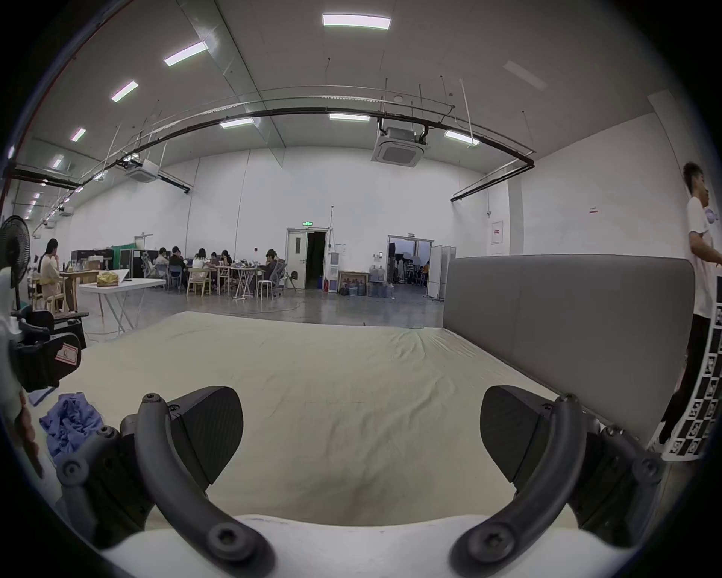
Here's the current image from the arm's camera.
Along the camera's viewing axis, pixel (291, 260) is 23.6 ft out.
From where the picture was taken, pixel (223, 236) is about 22.1 ft away.
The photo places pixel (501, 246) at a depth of 22.5 ft.
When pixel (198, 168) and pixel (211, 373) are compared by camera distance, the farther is pixel (198, 168).
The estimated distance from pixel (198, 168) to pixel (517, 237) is 42.2 ft.
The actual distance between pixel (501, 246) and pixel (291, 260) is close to 25.5 ft.
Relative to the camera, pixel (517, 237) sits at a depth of 21.0 ft.
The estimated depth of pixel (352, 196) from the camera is 23.3 ft.
